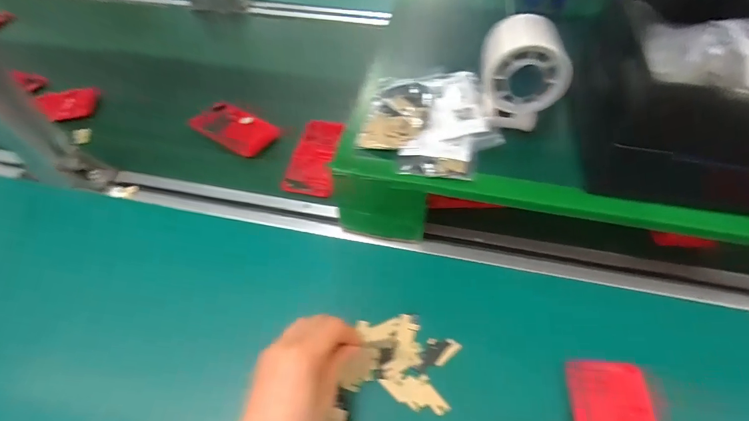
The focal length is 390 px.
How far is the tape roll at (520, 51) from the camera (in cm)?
33.6
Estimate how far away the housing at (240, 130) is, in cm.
53.1
